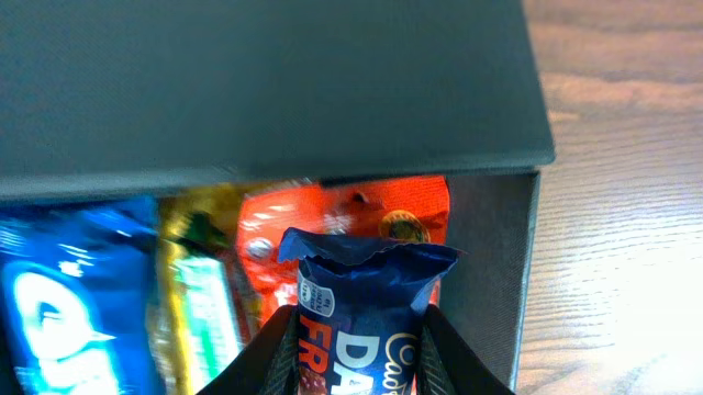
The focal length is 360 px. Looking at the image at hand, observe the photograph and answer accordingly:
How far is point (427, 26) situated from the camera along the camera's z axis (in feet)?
0.391

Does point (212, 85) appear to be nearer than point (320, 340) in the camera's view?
No

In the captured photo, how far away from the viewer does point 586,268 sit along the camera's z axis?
0.237 meters

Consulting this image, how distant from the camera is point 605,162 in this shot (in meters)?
0.219

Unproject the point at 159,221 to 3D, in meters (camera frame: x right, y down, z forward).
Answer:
(-0.074, 0.009, 0.136)

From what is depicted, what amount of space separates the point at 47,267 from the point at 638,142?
0.300m

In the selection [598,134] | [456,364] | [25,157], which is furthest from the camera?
[598,134]

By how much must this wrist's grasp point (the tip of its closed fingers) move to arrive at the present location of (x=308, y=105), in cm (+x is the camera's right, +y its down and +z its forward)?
(-1.3, -6.2, 1.4)

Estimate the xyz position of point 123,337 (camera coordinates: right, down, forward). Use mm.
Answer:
(-82, 50, 126)

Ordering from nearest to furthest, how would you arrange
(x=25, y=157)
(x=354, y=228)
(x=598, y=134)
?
1. (x=25, y=157)
2. (x=354, y=228)
3. (x=598, y=134)

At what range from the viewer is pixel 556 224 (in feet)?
0.735

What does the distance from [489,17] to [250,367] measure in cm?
12.8

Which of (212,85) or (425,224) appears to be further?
(425,224)

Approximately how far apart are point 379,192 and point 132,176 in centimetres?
10.6

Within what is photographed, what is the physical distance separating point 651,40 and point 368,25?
18.9 cm

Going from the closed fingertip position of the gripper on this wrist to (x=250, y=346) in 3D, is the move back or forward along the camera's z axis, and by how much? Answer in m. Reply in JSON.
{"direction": "back", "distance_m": 0.026}

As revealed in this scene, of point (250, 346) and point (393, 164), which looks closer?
point (250, 346)

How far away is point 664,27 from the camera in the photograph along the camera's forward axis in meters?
0.201

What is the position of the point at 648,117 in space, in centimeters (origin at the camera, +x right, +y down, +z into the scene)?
(17.9, -4.9, 21.5)

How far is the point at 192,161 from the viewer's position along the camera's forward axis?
102mm

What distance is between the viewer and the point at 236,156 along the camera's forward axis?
0.341 feet

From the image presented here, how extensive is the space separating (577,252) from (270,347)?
23.1cm

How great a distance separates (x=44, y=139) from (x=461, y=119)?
122 mm

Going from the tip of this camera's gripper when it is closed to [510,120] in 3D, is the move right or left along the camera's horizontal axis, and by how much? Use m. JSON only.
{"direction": "right", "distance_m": 0.052}

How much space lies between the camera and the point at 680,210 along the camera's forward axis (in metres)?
0.238

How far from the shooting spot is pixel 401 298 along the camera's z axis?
0.256ft

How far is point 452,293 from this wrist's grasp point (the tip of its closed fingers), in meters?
0.119
